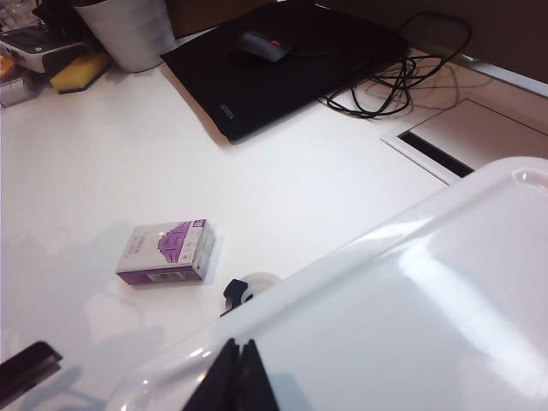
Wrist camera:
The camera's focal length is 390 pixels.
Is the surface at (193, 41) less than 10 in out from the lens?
No
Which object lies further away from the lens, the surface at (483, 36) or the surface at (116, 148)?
The surface at (116, 148)
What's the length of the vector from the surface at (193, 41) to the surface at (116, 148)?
11.0 in
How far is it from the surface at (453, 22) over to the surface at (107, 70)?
25.7 in
